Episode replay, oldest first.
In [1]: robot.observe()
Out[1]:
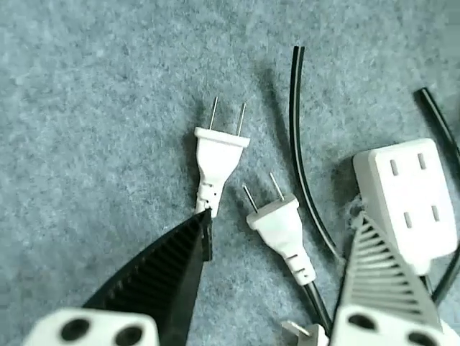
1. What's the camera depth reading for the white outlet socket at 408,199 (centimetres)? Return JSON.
{"result_cm": 12.9}
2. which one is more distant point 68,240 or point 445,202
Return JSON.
{"result": "point 68,240"}
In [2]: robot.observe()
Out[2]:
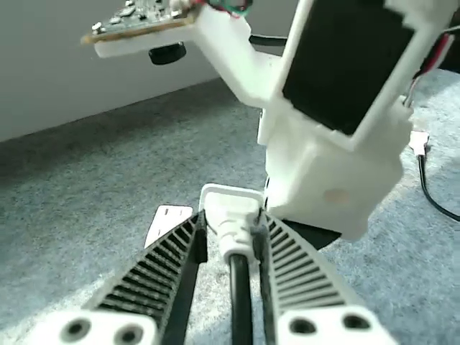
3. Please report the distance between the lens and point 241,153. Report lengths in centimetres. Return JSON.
{"result_cm": 36.4}
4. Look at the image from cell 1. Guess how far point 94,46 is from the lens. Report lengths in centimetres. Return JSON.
{"result_cm": 14.5}
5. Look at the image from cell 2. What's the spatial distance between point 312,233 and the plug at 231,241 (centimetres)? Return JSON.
{"result_cm": 4.2}
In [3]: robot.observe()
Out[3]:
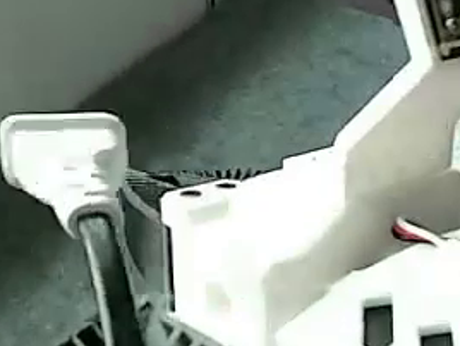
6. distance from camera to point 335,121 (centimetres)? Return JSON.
{"result_cm": 62.5}
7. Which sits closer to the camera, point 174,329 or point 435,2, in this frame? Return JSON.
{"result": "point 174,329"}
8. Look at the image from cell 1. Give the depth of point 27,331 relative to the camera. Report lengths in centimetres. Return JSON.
{"result_cm": 15.2}
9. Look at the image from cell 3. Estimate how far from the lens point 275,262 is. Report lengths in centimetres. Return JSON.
{"result_cm": 16.5}
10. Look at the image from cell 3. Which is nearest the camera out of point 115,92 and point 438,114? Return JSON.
{"result": "point 438,114"}
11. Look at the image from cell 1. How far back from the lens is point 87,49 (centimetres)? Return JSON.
{"result_cm": 14.5}
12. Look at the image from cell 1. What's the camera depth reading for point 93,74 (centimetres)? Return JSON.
{"result_cm": 14.6}
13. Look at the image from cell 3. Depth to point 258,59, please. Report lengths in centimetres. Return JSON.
{"result_cm": 69.8}
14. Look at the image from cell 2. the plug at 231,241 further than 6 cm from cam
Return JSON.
{"result": true}
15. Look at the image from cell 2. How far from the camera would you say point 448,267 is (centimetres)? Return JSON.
{"result_cm": 24.1}
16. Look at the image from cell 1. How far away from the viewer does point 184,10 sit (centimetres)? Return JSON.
{"result_cm": 14.6}
